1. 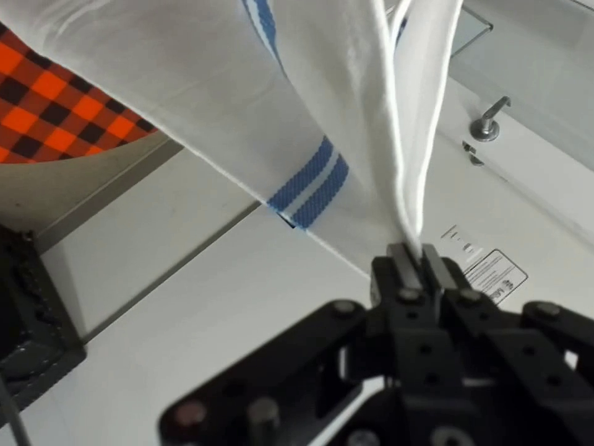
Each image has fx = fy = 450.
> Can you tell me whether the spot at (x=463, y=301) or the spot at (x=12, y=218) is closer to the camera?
spot at (x=463, y=301)
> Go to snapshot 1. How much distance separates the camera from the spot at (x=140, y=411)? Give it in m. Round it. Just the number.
1.4
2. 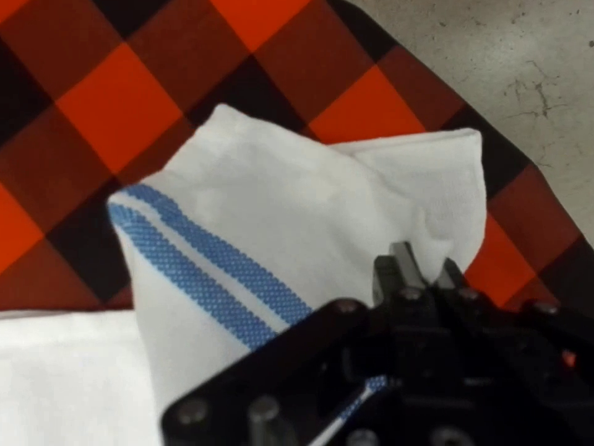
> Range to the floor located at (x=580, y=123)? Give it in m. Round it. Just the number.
0.9
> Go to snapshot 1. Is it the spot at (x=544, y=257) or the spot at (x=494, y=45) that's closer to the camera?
spot at (x=544, y=257)
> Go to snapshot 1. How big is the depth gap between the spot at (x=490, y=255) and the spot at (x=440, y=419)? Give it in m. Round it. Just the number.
1.2
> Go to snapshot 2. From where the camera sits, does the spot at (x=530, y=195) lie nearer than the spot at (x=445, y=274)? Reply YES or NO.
NO.
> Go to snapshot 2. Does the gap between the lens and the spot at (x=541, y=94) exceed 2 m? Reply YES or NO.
NO.
